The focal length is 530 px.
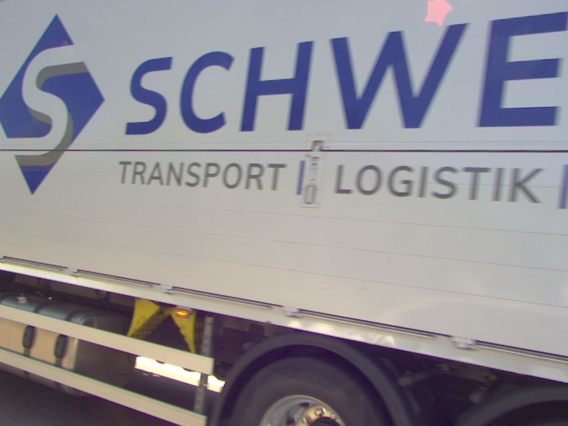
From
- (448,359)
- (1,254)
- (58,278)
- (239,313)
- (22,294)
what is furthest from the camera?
(22,294)

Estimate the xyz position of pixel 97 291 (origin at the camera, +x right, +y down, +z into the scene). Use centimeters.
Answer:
(-133, 55, 379)

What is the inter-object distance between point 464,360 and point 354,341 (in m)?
0.57

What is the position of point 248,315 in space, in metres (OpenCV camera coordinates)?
(-0.21, 0.59, 3.10)

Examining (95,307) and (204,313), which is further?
(95,307)

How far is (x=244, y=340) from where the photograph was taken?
11.4 ft

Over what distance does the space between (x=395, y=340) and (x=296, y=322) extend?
0.57 meters

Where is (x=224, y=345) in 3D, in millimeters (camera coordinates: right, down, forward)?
(-413, 888, 3637)

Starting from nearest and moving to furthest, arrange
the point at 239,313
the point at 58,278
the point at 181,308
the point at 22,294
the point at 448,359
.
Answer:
the point at 448,359
the point at 239,313
the point at 181,308
the point at 58,278
the point at 22,294

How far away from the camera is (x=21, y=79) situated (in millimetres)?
4704

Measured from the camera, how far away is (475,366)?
2393 millimetres

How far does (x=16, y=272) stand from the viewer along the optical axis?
430cm

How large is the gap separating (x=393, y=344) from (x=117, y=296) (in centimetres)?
198

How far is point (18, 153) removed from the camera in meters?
4.45

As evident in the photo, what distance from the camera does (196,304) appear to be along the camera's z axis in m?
3.31

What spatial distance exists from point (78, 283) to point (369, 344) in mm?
2315

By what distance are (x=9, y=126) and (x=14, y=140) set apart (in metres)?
0.21

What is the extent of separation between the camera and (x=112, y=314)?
14.2 ft

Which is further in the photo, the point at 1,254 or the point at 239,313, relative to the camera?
the point at 1,254

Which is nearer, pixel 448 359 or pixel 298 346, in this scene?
pixel 448 359

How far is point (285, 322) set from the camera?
2.97m

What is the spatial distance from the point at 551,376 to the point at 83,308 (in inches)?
146

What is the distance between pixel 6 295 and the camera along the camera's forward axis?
14.4ft
